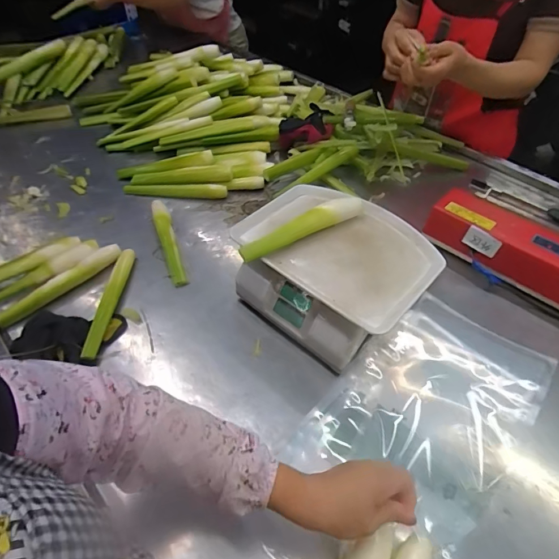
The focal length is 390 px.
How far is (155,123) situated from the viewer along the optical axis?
3.316 feet

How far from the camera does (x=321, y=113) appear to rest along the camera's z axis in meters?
0.95

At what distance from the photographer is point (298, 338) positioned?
24.02 inches

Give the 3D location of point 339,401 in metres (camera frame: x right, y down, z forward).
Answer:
(0.088, 0.179, 0.569)

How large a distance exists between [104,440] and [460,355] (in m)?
0.52

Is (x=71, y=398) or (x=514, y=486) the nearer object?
(x=71, y=398)

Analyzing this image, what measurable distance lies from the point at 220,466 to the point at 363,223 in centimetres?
43.3

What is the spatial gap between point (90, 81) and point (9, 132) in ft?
1.34

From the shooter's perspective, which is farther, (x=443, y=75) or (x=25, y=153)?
(x=25, y=153)

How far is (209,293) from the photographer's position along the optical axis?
0.70 metres

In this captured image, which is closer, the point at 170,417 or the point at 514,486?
the point at 170,417

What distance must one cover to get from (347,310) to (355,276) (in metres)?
0.06

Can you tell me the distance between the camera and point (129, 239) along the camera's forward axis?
0.79m

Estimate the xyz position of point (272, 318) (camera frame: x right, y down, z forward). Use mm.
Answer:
(-11, 64, 635)

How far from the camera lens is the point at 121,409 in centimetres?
35.0

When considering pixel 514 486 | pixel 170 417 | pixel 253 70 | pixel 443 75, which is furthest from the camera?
pixel 253 70

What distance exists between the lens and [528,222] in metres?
0.71

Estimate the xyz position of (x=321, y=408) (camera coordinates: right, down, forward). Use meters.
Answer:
(0.062, 0.188, 0.564)

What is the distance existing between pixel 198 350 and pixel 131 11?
1.43m

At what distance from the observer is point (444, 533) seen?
44.3 cm

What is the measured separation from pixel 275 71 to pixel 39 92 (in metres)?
0.73

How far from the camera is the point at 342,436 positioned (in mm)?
538

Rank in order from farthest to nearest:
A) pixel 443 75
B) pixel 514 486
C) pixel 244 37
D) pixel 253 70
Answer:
pixel 244 37, pixel 253 70, pixel 443 75, pixel 514 486
